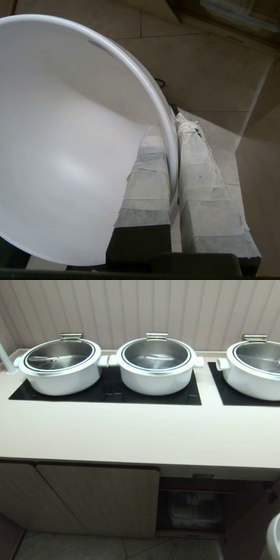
Operator: Nearer to camera: the dish at (48, 140), or point (221, 35)?
Options: point (221, 35) | the dish at (48, 140)
Robot: the dish at (48, 140)
Operator: What's the z-distance of point (10, 44) from the camera?
Options: 222 mm | 110 mm
Robot: 110 mm
Operator: How far from the dish at (48, 140) is point (177, 79)?
Options: 285 mm | 2097 mm | 1078 mm | 554 mm
Robot: 1078 mm
